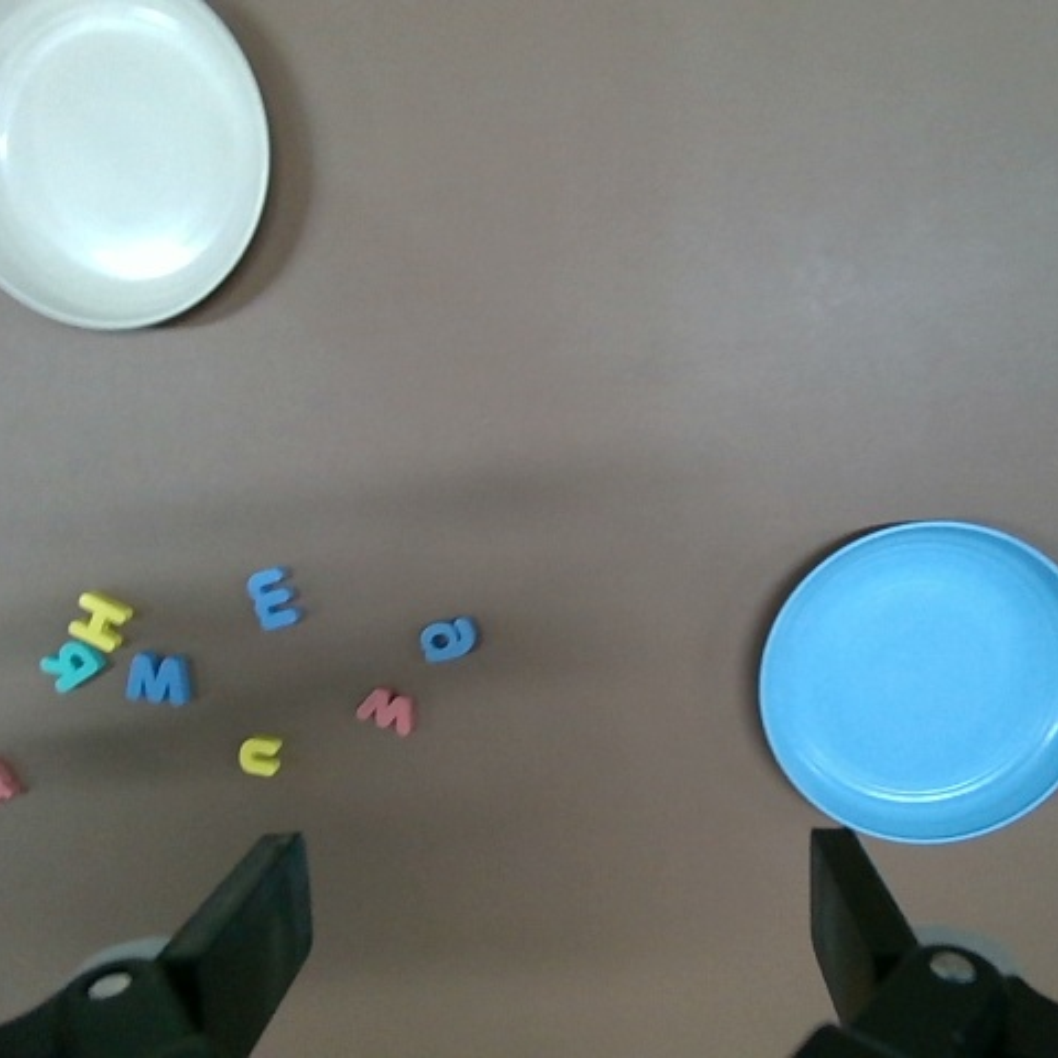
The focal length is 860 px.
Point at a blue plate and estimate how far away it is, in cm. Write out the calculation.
Location: (933, 662)
Opposite edges: (932, 523), (932, 840)
Apparent span = 840 - 523 = 317 px
Real span ≈ 19.4 cm
Distance = focal length × real span / apparent span = 860 × 19.4 / 317 = 52.6 cm
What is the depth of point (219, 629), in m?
0.544
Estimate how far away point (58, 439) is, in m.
0.531
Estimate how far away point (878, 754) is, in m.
0.523
